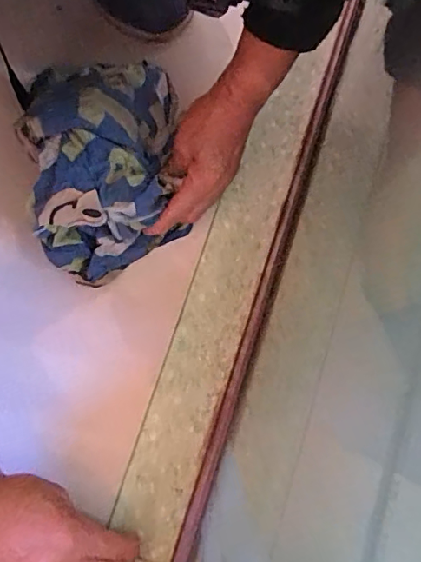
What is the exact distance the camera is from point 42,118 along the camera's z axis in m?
0.386

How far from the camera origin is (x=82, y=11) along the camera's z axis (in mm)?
510

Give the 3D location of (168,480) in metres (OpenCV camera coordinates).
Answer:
(-0.035, 0.166, 0.441)

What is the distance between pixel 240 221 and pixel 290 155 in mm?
81

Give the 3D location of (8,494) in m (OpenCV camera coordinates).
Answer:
(-0.142, 0.149, 0.368)

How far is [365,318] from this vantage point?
1.514ft

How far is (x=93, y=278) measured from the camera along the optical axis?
445 mm

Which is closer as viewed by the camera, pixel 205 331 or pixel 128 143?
pixel 128 143

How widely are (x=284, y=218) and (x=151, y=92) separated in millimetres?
165

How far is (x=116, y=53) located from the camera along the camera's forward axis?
51.9 centimetres

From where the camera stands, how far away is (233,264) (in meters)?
0.471

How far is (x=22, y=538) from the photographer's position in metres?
0.366

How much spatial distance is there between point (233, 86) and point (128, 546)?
0.356 m

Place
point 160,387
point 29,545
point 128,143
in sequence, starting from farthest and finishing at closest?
point 160,387 > point 128,143 > point 29,545

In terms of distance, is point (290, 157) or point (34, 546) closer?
point (34, 546)

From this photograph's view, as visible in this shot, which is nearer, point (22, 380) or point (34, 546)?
point (34, 546)

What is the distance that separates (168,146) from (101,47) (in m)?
0.153

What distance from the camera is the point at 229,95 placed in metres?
0.380

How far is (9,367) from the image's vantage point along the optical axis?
460 mm

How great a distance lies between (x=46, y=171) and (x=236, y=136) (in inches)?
5.93

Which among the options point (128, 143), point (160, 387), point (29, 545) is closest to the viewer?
point (29, 545)

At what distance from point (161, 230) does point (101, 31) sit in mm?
237

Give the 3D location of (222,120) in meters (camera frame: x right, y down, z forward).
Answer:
(0.009, -0.123, 0.385)
